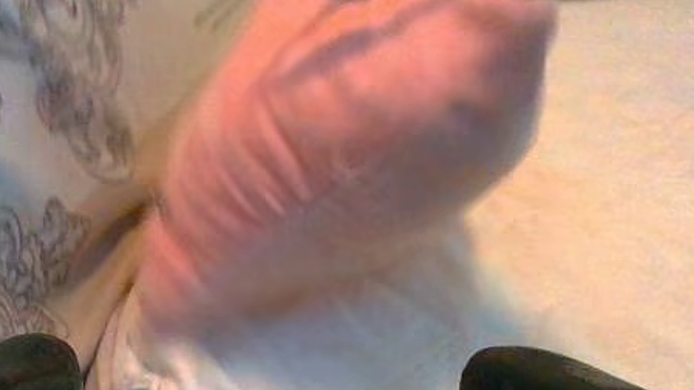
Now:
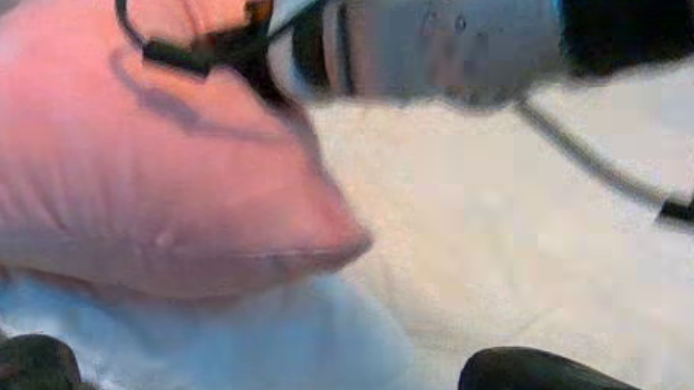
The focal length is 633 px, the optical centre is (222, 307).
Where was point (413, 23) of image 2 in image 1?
moved
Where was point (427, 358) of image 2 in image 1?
out of view
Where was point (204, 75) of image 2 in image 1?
moved
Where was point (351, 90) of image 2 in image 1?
moved
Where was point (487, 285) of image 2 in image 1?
[680, 363]
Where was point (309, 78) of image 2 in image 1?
moved
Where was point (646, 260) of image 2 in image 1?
out of view
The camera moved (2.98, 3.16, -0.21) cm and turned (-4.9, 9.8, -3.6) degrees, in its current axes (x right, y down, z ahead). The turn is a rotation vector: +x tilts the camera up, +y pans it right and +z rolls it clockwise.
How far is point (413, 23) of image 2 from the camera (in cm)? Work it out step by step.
In image 1: it moved, so can't triangulate
Depth ≈ 27.3 cm
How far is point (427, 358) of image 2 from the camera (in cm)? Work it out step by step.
In image 1: out of view, so can't triangulate
Depth ≈ 41.8 cm
